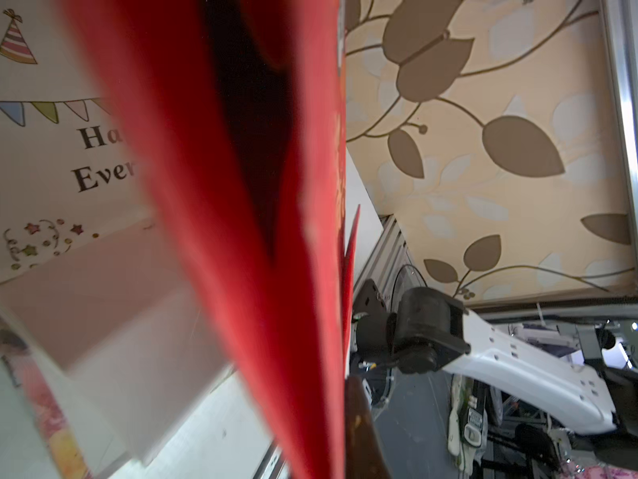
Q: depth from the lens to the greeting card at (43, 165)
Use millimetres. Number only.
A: 167
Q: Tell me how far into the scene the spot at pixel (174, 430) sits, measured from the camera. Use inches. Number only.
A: 7.9
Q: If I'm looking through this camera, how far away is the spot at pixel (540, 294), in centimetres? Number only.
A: 53.9
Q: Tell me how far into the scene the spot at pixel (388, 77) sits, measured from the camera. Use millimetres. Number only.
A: 494
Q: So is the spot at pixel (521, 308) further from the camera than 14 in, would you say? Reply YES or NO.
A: YES
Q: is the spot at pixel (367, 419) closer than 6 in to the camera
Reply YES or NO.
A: YES
